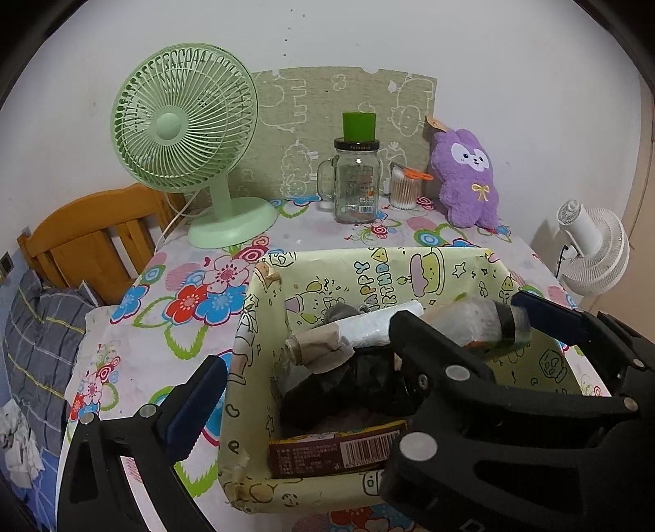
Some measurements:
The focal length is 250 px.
Input: Can you measure the spot at x=464, y=187 to the green desk fan at x=184, y=135? Report lengths in millimeters. Number only.
Output: 450
Input: Kindly provide the distance between the purple plush bunny at x=467, y=180 and the brown packet at x=336, y=450. Report lengths in millimeters. Number only.
Output: 465
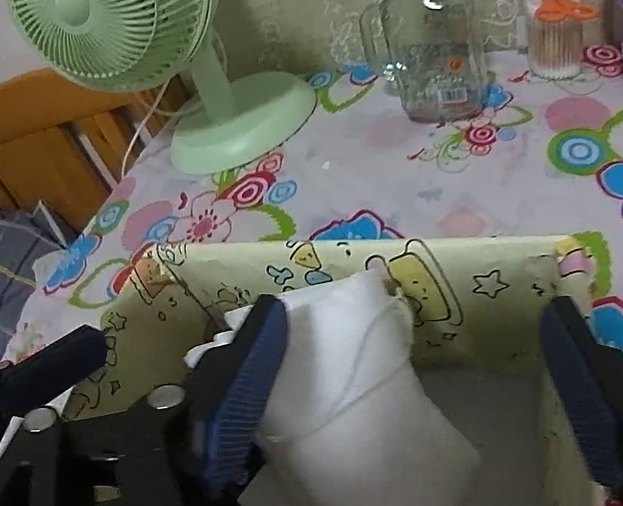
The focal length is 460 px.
Input: Can you measure the spot at x=137, y=283 to the yellow box at x=493, y=265? Report lengths in millimeters. Number only.
Output: 159
Input: Kindly provide the distance between the spot at x=489, y=146 and the spot at x=503, y=488. Report lengths in millimeters. Number only.
Output: 260
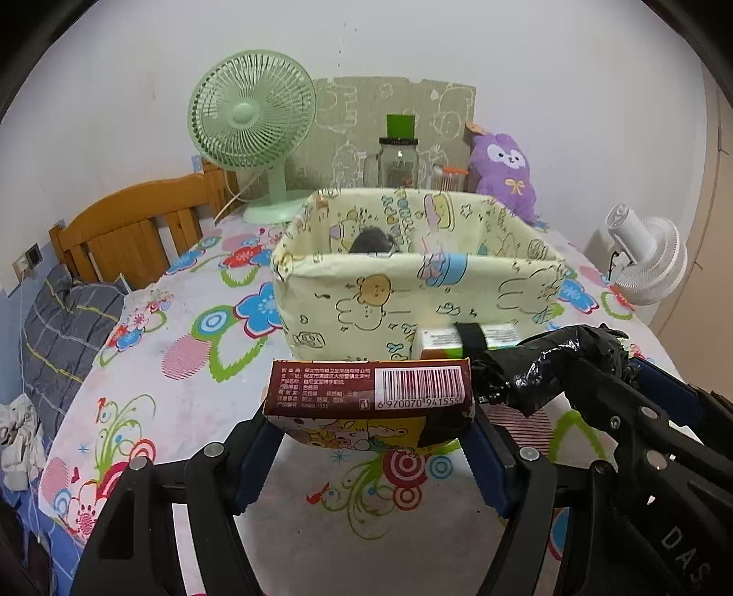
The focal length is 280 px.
Input: Can you measure the pale yellow fabric basket at x=411, y=292 to the green desk fan at x=251, y=123? Report lengths in millimeters. Number only.
Output: 376
Input: Kindly provide the distance between the brown tissue pack at x=368, y=387 and the spot at x=505, y=481. Report lengths in millimeters. Number only.
Output: 53
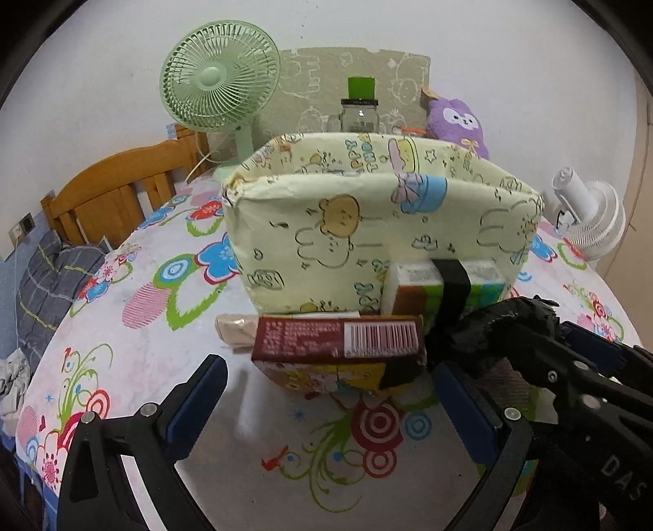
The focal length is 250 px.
Input: Can you measure the bag at x=498, y=327 to the green tissue pack at x=449, y=286? Report lengths in millimeters. Number only.
Output: 34
Input: Kindly provide the distance between the brown barcode carton at x=339, y=339 and the beige packet at x=237, y=331. Report lengths in millimeters. Number only.
Output: 75
